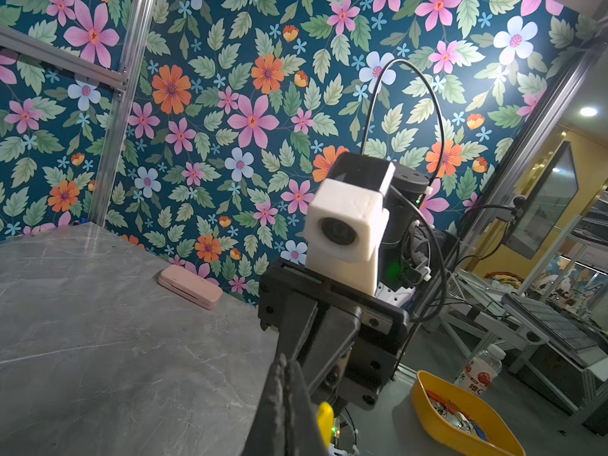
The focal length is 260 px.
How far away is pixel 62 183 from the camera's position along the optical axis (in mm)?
636

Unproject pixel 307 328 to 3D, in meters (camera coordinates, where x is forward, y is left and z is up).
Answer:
(0.151, -0.001, -0.056)

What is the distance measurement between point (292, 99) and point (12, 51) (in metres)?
0.57

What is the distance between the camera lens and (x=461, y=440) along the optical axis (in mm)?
599

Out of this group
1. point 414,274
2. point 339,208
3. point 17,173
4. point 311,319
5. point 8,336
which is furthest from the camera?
point 17,173

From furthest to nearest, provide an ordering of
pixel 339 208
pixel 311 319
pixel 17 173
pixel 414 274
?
pixel 17 173, pixel 414 274, pixel 311 319, pixel 339 208

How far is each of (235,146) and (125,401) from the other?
58.9cm

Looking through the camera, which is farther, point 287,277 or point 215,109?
point 215,109

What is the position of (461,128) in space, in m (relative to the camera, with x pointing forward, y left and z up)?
(0.671, -0.393, 0.232)

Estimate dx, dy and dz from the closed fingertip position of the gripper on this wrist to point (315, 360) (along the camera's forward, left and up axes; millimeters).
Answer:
(44, -13, -15)

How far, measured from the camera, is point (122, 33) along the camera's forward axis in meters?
0.64

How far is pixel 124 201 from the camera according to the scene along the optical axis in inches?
30.68

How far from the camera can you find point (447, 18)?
62.1 centimetres

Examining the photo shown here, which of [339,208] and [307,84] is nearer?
[339,208]

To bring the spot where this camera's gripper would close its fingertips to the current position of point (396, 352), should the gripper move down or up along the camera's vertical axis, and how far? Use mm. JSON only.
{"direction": "down", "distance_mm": 23}

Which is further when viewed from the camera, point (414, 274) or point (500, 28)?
point (500, 28)

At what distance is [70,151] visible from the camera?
2.061ft

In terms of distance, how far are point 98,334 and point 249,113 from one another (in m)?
0.59

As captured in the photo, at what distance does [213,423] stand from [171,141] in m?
0.68

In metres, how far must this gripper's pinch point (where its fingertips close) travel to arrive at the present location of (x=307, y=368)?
0.05

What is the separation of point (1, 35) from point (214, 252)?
1.949ft

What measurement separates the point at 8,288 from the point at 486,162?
3.549ft

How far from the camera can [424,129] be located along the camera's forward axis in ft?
2.22

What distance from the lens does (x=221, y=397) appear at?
46.7 centimetres

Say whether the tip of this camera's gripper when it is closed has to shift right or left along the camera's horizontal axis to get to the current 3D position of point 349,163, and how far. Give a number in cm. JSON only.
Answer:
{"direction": "right", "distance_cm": 3.0}

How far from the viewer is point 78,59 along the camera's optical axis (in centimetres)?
53.4

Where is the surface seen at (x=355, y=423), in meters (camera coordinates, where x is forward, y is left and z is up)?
(0.560, -0.111, -0.398)
